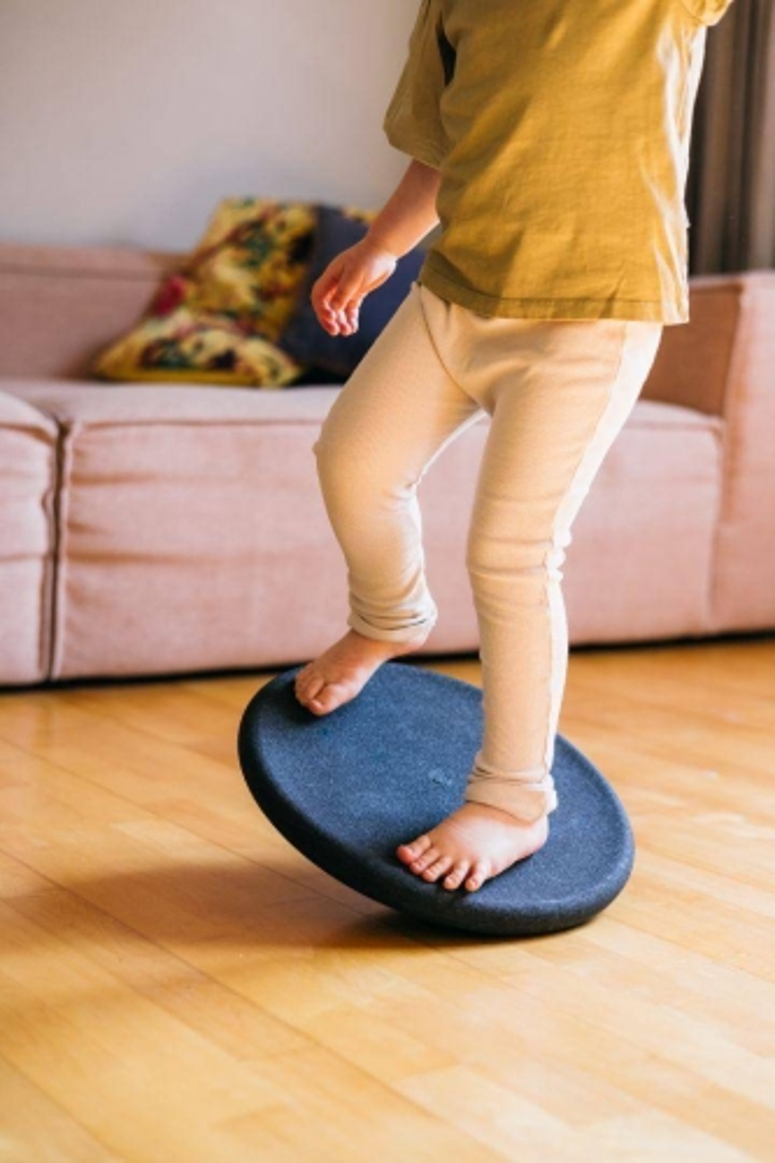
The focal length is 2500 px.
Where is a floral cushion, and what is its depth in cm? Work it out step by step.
Pixel: (224, 303)
Endpoints: (154, 380), (313, 205)
Size in the image = √((313 - 154)² + (380 - 205)²) = 236 px
True size ≈ 35.8 cm
Distance from the camera = focal length · true size / size in the image = 2500 · 35.8 / 236 = 379.2 cm
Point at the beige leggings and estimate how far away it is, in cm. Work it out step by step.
Pixel: (510, 496)
Endpoints: (478, 315), (487, 803)
Size in the image = √((487 - 478)² + (803 - 315)²) = 488 px
True size ≈ 44.7 cm
Distance from the camera = focal length · true size / size in the image = 2500 · 44.7 / 488 = 229.0 cm
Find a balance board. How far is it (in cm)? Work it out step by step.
Pixel: (420, 787)
Endpoints: (243, 722), (620, 885)
Size in the image = √((620 - 243)² + (885 - 722)²) = 411 px
True size ≈ 38.7 cm
Distance from the camera = focal length · true size / size in the image = 2500 · 38.7 / 411 = 235.4 cm
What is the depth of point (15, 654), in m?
3.11
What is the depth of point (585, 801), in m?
2.45
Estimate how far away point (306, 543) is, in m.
3.31
